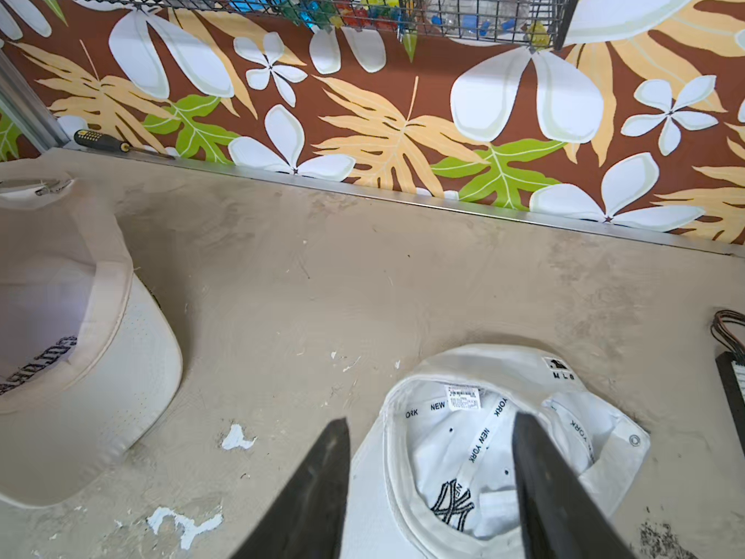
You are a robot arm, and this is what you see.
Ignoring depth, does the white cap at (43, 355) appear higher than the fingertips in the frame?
Yes.
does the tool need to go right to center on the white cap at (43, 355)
No.
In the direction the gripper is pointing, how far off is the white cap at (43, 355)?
Approximately 0.195 m.
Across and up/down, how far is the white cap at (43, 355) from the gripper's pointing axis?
0.363 m left, then 0.167 m down.
